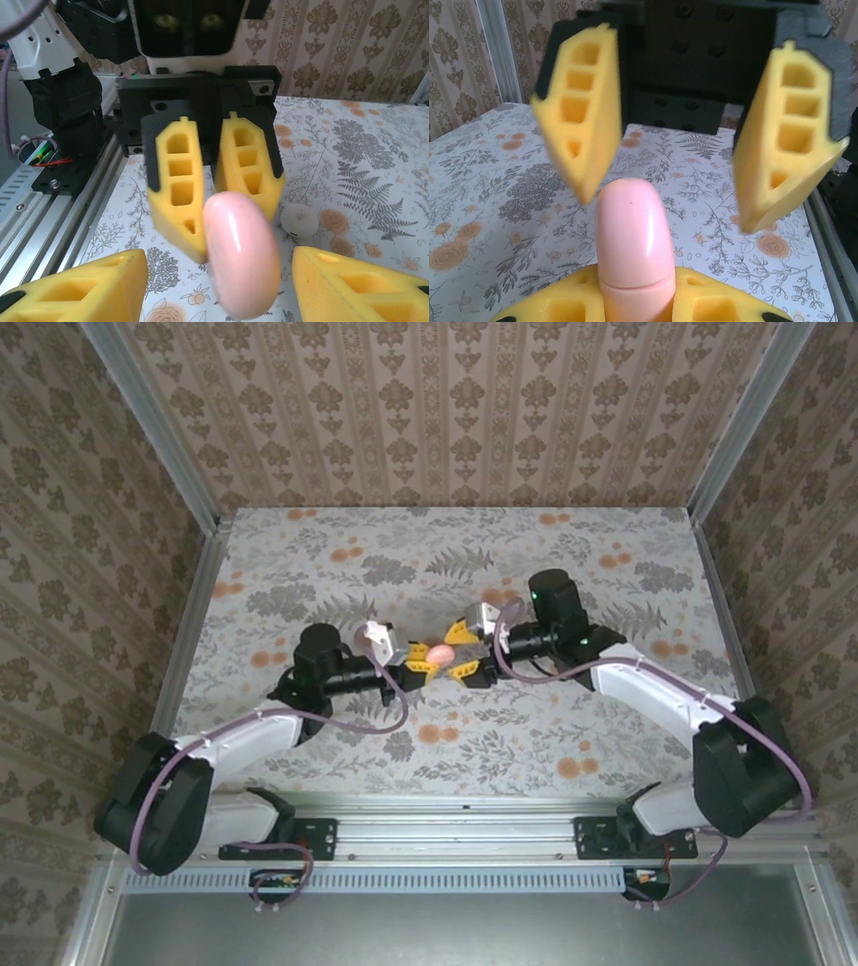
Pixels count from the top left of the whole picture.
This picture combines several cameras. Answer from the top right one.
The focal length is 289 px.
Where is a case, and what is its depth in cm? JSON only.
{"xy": [634, 258], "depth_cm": 6.6}
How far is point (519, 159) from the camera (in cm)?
53.2
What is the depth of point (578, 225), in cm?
39.0
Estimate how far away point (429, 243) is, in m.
0.36
